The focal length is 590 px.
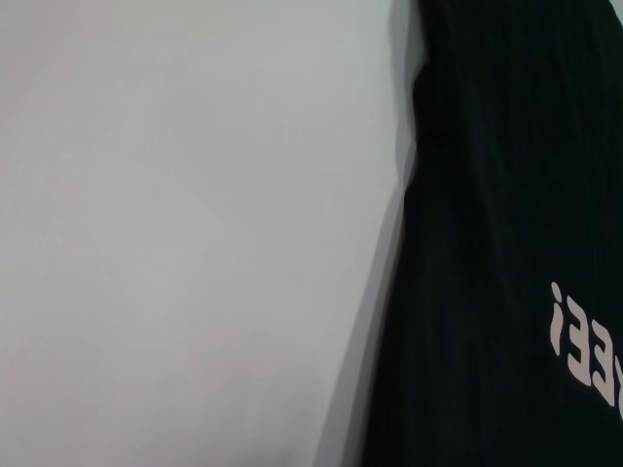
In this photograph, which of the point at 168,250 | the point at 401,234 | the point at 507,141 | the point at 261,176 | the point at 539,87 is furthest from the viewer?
the point at 539,87

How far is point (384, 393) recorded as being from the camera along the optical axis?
0.22 m

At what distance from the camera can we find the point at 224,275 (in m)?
0.19

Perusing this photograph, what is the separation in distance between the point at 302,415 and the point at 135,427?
0.06 m

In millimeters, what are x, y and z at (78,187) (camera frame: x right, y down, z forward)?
(-60, -13, 159)

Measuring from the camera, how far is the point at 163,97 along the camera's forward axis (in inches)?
7.39

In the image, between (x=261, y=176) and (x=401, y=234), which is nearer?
(x=261, y=176)

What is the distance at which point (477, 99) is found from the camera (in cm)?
31.7

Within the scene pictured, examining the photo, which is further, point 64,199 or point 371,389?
point 371,389

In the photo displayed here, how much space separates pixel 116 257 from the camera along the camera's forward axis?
0.16 meters

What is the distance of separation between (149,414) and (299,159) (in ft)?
0.37

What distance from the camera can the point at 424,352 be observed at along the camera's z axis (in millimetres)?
242

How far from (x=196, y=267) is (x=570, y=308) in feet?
0.96

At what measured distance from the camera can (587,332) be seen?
39.5 centimetres

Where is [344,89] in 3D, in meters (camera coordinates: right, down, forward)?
(0.018, -0.066, 0.264)

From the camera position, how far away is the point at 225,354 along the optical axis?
0.591 ft

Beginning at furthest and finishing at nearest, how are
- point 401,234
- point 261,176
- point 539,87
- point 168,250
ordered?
point 539,87, point 401,234, point 261,176, point 168,250

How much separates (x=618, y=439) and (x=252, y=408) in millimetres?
314

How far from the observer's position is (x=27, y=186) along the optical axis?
0.15 m

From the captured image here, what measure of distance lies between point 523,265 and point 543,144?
0.12m

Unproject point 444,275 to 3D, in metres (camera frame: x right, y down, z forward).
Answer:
(0.063, 0.018, 0.267)

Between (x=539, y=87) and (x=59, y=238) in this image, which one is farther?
(x=539, y=87)

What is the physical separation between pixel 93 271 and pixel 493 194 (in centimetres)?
22.5
